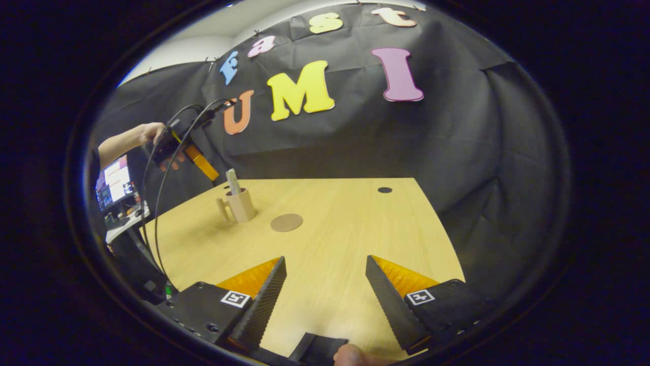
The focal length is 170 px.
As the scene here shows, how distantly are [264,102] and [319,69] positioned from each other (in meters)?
0.361

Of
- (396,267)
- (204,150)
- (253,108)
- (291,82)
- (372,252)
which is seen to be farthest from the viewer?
(204,150)

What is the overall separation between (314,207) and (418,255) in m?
0.348

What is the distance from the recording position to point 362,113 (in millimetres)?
569

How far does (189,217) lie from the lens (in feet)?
1.725

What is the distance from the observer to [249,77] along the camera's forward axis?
0.704 m

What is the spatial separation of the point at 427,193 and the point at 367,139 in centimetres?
36.6

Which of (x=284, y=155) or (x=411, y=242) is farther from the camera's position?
(x=284, y=155)

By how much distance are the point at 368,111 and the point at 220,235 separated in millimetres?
716

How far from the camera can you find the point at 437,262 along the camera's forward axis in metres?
0.216

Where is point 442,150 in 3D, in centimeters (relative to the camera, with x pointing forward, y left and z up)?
(51.1, -46.2, 17.0)

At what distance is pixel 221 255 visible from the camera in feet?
1.005

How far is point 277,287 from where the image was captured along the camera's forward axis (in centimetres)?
10.4

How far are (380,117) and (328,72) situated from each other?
33.3 centimetres

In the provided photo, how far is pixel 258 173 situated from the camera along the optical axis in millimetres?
908

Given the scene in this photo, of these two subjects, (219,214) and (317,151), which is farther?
(317,151)

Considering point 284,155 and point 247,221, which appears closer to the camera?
point 247,221

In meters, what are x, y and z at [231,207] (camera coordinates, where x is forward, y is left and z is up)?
(0.432, 0.289, -0.066)

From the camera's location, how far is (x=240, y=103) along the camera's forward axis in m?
0.793

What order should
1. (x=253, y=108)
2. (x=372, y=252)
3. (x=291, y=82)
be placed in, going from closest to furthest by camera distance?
(x=372, y=252) < (x=291, y=82) < (x=253, y=108)

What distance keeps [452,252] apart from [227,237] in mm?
554

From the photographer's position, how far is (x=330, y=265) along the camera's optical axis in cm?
27.0

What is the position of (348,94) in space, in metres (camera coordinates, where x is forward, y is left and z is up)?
(0.556, -0.088, 0.431)
